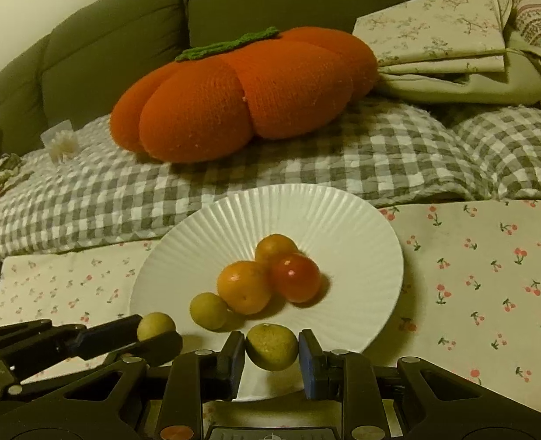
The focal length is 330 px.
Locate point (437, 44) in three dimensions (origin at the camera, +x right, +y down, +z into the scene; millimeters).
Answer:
(237, -263, 381)

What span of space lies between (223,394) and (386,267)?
158 millimetres

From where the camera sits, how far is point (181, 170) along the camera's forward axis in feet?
1.227

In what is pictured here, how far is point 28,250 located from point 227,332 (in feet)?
1.339

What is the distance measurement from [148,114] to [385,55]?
35.9cm

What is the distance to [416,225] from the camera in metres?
0.270

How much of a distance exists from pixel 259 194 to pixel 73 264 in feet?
0.887

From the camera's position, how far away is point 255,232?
30.6cm

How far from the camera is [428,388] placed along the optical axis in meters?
0.065

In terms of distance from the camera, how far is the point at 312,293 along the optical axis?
0.230 m

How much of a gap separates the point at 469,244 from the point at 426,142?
0.445ft

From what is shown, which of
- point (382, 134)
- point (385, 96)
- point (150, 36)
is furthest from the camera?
point (150, 36)

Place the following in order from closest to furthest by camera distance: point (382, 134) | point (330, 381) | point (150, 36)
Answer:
1. point (330, 381)
2. point (382, 134)
3. point (150, 36)

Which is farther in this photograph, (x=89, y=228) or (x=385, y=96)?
(x=385, y=96)

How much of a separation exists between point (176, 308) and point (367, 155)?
239mm

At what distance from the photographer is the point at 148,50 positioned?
0.763 metres

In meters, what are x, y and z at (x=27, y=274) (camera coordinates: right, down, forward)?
(-0.371, 0.070, 0.393)

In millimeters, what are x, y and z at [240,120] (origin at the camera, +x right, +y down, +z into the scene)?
(-29, -100, 314)

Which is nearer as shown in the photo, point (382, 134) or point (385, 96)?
point (382, 134)

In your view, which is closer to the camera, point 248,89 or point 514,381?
point 514,381

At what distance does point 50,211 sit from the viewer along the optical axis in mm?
407

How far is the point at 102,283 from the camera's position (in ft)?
1.074

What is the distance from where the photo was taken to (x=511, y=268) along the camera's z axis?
0.217 m
